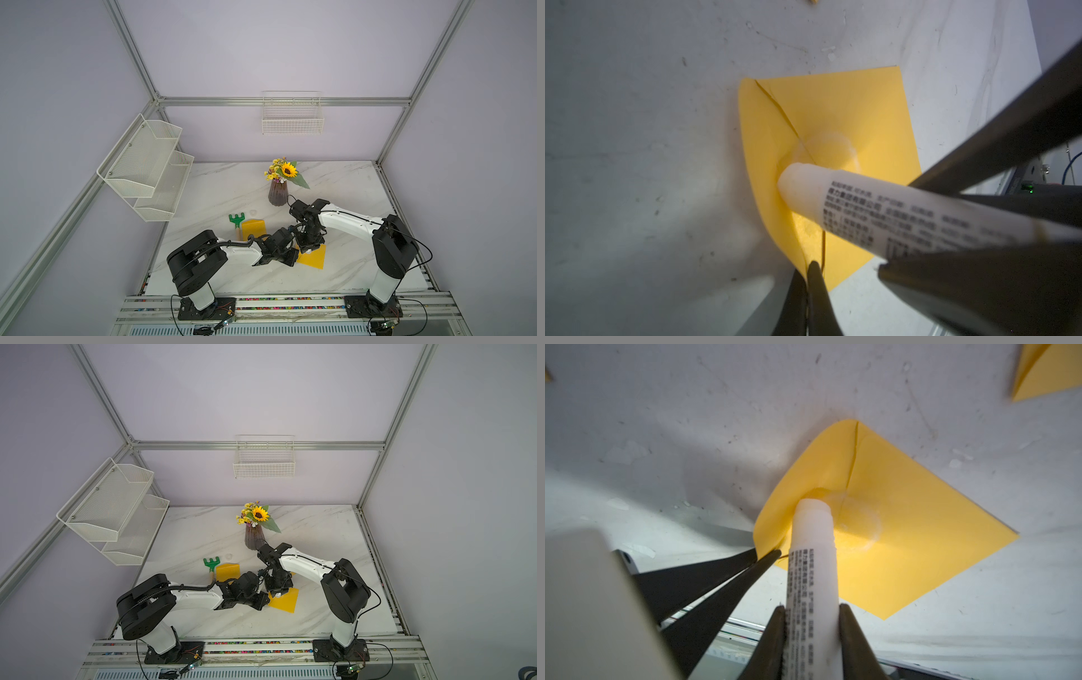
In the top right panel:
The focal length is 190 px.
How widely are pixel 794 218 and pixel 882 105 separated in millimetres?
92

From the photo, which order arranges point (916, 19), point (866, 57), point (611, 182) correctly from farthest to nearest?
1. point (916, 19)
2. point (866, 57)
3. point (611, 182)

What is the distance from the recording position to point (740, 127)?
0.279 feet

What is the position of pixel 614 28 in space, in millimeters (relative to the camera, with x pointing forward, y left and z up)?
(66, 68, 45)

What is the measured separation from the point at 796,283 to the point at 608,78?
0.099 metres

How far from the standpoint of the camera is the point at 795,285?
77 millimetres

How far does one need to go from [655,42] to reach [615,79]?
0.062ft

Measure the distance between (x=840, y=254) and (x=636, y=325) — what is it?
3.61 inches

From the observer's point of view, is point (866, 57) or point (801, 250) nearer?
point (801, 250)

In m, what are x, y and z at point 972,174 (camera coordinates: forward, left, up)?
(0.050, -0.043, -0.002)

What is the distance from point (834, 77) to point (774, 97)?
41mm

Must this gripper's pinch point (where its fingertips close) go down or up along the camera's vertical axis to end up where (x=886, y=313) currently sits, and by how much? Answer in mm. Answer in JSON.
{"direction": "down", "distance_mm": 45}

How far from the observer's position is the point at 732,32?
0.277 ft

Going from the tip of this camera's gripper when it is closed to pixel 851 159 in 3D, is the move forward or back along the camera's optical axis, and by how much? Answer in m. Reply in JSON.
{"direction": "forward", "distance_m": 0.018}

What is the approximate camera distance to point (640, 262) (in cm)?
6.8

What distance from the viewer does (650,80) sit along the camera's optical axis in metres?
0.071

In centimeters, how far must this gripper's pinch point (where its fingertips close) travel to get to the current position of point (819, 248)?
1.3

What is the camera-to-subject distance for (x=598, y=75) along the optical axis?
64 mm

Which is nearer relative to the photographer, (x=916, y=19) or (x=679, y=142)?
(x=679, y=142)

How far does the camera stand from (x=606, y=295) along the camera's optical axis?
0.064 metres

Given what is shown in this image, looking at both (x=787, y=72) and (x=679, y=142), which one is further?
(x=787, y=72)

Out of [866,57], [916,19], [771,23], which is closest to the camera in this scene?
[771,23]

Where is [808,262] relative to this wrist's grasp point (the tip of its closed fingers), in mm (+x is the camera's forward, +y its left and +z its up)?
(4, 0, 3)

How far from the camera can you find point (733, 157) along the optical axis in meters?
0.084

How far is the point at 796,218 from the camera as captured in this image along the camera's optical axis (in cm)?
9.7

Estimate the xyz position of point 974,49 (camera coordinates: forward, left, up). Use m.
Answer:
(0.205, -0.181, 0.118)

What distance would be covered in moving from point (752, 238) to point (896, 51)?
0.501 ft
